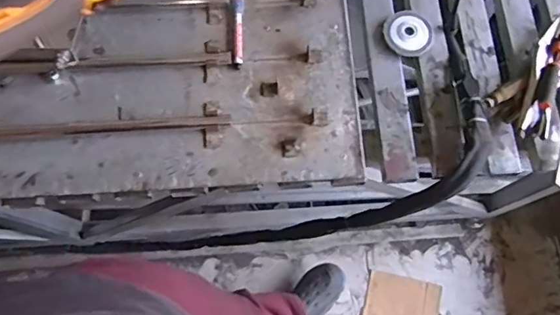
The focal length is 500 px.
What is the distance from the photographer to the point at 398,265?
4.996 ft

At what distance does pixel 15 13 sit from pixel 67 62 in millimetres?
295

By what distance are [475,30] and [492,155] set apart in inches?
8.08

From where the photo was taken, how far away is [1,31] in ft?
1.39

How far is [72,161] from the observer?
0.71 meters

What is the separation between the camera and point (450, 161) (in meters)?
0.73

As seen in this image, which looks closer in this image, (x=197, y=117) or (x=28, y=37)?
(x=28, y=37)

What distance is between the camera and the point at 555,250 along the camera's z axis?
5.003 feet

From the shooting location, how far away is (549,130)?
70.5 centimetres

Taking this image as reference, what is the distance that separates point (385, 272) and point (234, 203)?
0.50 meters

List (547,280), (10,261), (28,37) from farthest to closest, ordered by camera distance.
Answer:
(547,280)
(10,261)
(28,37)

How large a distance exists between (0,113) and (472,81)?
0.68 meters

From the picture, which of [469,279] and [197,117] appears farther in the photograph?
[469,279]

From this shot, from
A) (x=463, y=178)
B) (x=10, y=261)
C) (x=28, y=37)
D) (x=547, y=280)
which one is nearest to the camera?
(x=28, y=37)

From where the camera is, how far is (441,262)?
1.52m

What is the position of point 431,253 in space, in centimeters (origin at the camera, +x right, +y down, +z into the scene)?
(46.3, 29.1, 153.3)

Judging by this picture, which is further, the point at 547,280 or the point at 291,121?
the point at 547,280

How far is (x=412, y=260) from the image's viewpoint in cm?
152.7

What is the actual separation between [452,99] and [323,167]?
0.23 meters

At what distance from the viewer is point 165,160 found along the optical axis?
711 mm

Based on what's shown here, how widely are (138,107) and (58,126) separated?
112 mm

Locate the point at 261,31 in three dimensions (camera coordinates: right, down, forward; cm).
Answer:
(-2.8, -19.2, 75.7)

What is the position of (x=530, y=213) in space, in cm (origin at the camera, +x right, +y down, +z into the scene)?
(78.3, 17.4, 154.5)
